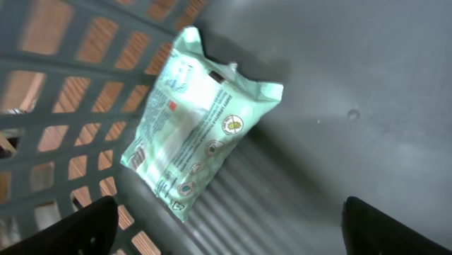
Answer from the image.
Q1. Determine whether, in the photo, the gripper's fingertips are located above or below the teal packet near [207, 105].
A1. In the photo, the gripper's fingertips are below the teal packet near [207, 105].

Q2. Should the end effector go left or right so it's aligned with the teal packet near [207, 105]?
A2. Left, no doubt.

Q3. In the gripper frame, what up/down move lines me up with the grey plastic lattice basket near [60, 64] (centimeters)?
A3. Go 5.2cm up.

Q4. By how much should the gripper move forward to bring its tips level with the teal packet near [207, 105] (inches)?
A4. 2.5in or so.

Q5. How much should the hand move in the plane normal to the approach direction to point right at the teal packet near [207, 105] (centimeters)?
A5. Shift 1.1cm to the left and 2.2cm up.

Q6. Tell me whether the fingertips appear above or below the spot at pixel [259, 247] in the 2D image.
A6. The fingertips appear above the spot at pixel [259, 247] in the 2D image.

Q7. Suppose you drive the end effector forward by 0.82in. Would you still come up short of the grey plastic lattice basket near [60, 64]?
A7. Yep.

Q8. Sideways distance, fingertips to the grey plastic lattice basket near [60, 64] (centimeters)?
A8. 7.9cm to the left, approximately.

